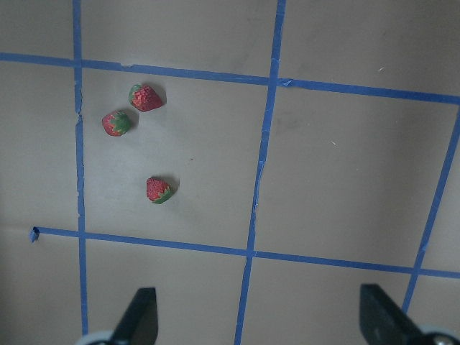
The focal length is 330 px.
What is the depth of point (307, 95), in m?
0.412
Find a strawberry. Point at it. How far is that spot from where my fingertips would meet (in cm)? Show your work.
Where the fingertips would meet: pixel (256, 293), depth ≈ 16.0 cm
Strawberry: pixel (144, 98), depth ≈ 39.6 cm
Ahead = object depth − fingertip depth = 39.6 − 16.0 = 23.6 cm
Right of the fingertips ≈ -11.4 cm
Down from the fingertips ≈ -14.7 cm
Distance = √(ahead² + right² + down²) = √(23.6² + (-11.4)² + (-14.7)²) = 30.1 cm
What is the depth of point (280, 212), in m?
0.456
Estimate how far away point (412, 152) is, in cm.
42.4
